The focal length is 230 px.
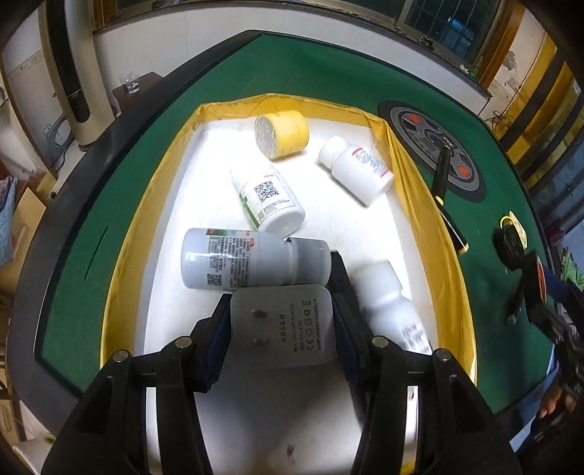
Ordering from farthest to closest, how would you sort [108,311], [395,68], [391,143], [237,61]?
[395,68]
[237,61]
[391,143]
[108,311]

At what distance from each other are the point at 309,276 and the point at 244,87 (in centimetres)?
27.1

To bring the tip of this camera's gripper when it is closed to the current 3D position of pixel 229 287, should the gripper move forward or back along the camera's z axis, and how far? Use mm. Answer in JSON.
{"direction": "back", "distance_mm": 21}

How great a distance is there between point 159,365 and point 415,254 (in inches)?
6.74

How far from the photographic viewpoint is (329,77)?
31.1cm

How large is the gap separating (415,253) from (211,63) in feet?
1.324

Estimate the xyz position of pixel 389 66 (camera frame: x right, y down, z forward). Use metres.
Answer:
(0.313, -0.507, 0.451)

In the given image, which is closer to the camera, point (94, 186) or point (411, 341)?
point (411, 341)

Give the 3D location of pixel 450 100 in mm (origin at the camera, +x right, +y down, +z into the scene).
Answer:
(539, -449, 459)

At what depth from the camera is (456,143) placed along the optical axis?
296 mm

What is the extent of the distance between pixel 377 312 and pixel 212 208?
12.7cm

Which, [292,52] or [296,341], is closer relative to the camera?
[296,341]

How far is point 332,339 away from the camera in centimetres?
9.7

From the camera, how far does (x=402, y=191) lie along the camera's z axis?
0.164m

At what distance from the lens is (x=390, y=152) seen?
0.177 m

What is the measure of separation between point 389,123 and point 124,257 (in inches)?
13.22

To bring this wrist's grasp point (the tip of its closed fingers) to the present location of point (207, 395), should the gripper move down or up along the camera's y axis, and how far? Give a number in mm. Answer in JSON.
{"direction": "down", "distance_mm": 51}

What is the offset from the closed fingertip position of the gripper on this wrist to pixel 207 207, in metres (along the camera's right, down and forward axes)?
(-0.052, -0.058, 0.023)

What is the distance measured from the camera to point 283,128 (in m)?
0.158

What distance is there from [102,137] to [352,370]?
30.4 centimetres

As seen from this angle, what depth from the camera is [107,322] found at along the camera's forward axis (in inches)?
2.95

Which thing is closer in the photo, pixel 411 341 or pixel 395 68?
pixel 411 341

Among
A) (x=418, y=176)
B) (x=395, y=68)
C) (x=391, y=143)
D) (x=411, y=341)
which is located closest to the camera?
(x=411, y=341)

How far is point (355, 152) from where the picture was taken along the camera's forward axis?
0.530 feet

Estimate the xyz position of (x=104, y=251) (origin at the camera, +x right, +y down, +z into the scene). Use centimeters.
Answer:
(-13.3, 0.8, 13.1)

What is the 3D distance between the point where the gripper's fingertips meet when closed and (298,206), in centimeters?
5.7

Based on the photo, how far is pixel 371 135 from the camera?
0.194 meters
